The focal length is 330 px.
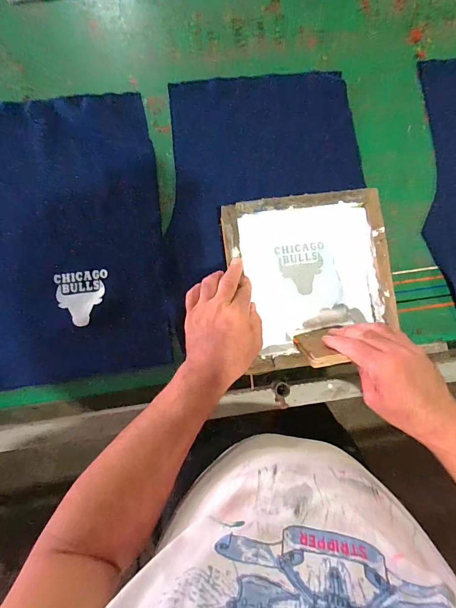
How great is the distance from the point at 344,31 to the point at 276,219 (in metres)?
0.38

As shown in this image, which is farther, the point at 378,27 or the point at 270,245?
the point at 378,27

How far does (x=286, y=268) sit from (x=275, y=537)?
36.7 centimetres

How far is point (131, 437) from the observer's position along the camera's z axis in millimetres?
372

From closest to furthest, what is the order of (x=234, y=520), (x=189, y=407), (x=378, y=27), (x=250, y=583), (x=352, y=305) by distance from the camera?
(x=250, y=583) < (x=234, y=520) < (x=189, y=407) < (x=352, y=305) < (x=378, y=27)

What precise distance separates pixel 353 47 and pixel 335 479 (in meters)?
0.71

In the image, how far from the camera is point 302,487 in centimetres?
33.0

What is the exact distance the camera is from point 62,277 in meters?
0.52

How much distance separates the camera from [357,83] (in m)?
0.60

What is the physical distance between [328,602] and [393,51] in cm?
80.8

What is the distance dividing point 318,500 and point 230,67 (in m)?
0.67

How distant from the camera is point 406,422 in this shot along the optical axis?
0.36m

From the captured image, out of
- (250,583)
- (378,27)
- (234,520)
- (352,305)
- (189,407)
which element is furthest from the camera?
(378,27)

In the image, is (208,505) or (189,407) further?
(189,407)

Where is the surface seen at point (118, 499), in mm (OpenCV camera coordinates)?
(-114, 204, 346)

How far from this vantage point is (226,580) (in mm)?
246

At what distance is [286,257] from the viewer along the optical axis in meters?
0.54

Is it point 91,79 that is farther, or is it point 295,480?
point 91,79

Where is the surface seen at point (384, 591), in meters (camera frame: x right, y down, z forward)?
(0.118, 0.217, 0.250)

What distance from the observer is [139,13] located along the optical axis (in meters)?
0.60

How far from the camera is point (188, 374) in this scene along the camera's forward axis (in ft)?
1.34

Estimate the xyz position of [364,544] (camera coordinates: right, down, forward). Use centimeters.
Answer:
(11.8, 20.7, 28.5)

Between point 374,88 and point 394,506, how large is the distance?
2.144 feet
